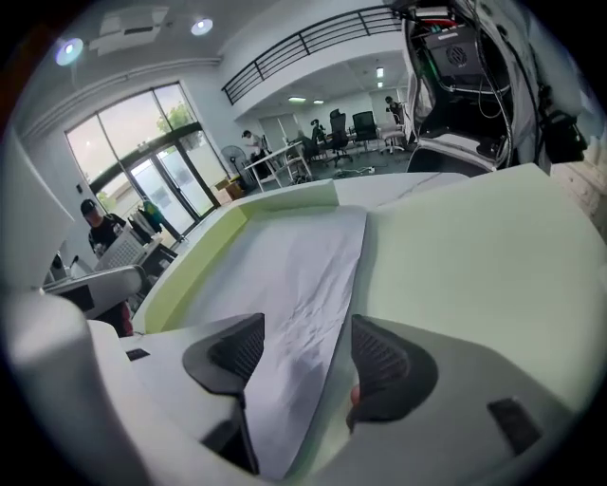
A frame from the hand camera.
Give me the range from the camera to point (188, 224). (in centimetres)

373.6 cm

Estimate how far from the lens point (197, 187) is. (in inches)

150.5 in

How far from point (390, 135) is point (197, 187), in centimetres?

561.7 cm

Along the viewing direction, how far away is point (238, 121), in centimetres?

414.0 cm

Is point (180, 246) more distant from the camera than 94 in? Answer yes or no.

Yes

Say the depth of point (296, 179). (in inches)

102.6 in

